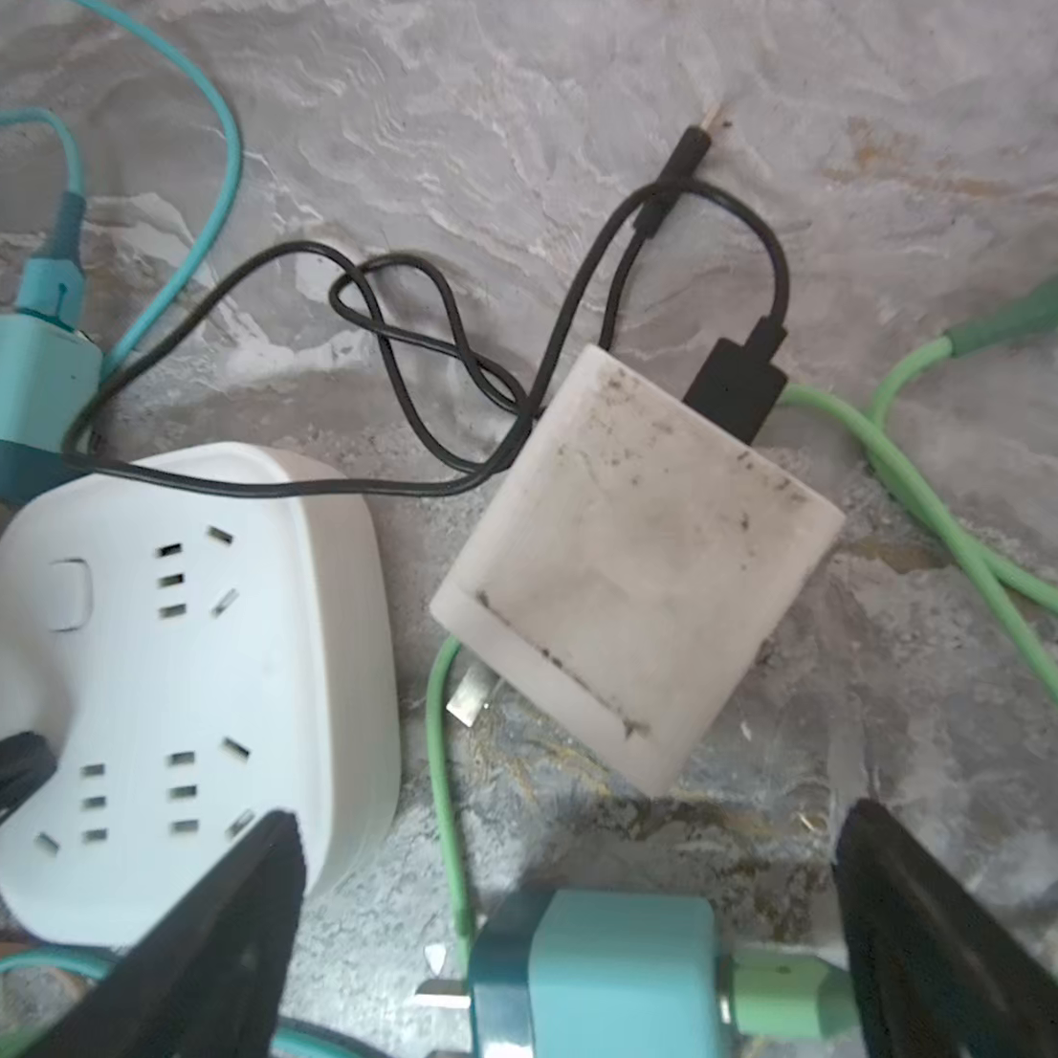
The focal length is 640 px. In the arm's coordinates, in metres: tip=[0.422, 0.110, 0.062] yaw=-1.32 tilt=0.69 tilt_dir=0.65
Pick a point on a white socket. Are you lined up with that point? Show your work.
White socket: pixel (198, 682)
Where the gripper would land, going straight down: (616, 759)
Error right in the picture ~ -0.084 m
Error up in the picture ~ 0.016 m
Picture right, in the arm's axes = (cos(yaw), sin(yaw)) = (cos(-1.32), sin(-1.32)) = (0.248, -0.969)
Picture up, in the arm's axes = (-sin(yaw), cos(yaw)) = (0.969, 0.248)
Move = error right * picture right + error up * picture up = -0.084 * (0.248, -0.969) + 0.016 * (0.969, 0.248) = (-0.005, 0.085) m
Target = tip + move = (0.422, 0.110) + (-0.005, 0.085) = (0.417, 0.195) m
Distance to move = sqrt((-0.005)**2 + 0.085**2) = 0.085 m
Lined up (within 0.02 m)? 0.085 >= 0.02, so no
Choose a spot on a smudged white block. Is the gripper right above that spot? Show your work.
Smudged white block: pixel (635, 562)
Where the gripper would land, going straight down: (616, 759)
Error right in the picture ~ 0.011 m
Error up in the picture ~ 0.039 m
Picture right, in the arm's axes = (cos(yaw), sin(yaw)) = (cos(-1.32), sin(-1.32)) = (0.248, -0.969)
Picture up, in the arm's axes = (-sin(yaw), cos(yaw)) = (0.969, 0.248)
Move = error right * picture right + error up * picture up = 0.011 * (0.248, -0.969) + 0.039 * (0.969, 0.248) = (0.041, -0.001) m
Target = tip + move = (0.422, 0.110) + (0.041, -0.001) = (0.463, 0.109) m
Distance to move = sqrt(0.041**2 + (-0.001)**2) = 0.041 m
Lined up (within 0.02 m)? 0.041 >= 0.02, so no
